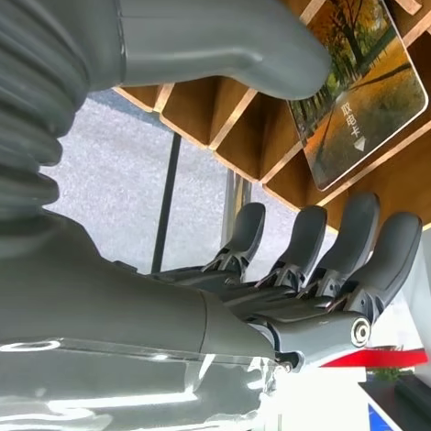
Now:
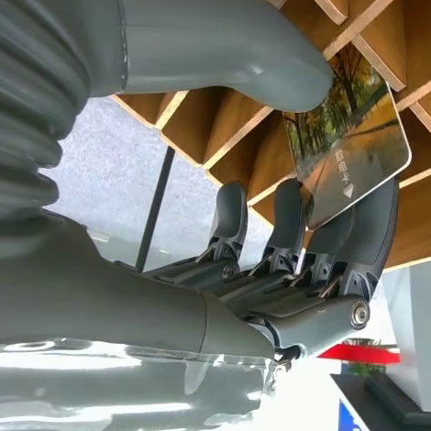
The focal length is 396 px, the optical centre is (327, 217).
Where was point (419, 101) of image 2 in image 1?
out of view
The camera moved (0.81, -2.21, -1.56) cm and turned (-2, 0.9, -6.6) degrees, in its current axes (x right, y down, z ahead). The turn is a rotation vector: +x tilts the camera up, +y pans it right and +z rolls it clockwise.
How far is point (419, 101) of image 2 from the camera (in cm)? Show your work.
Match in image 1: out of view, so can't triangulate
Estimated depth ≈ 14.0 cm
